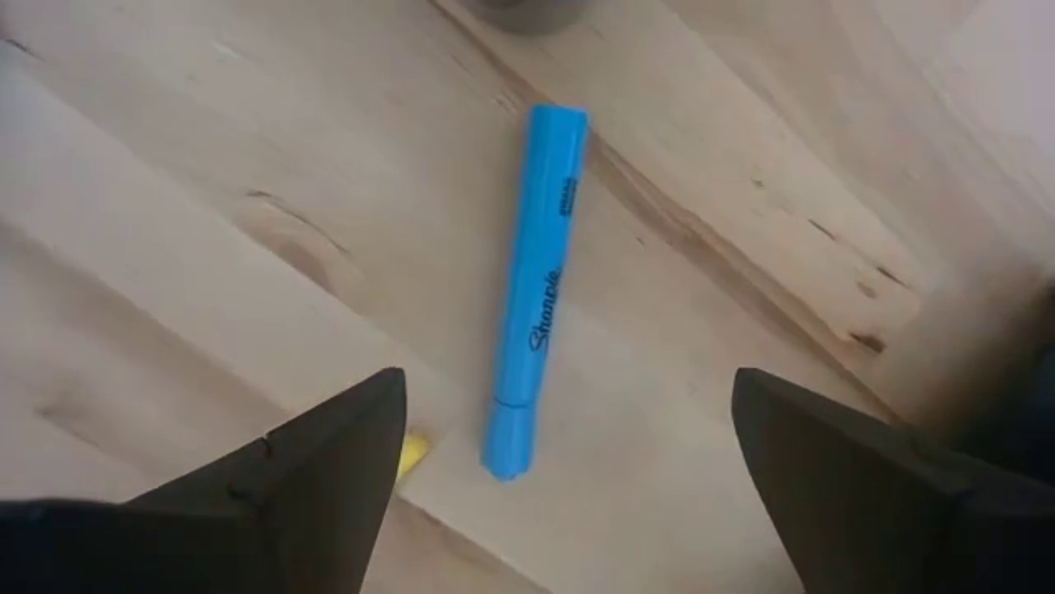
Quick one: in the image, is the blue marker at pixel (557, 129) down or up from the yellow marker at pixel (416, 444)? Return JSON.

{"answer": "up"}

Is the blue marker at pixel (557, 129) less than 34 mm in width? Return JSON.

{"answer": true}

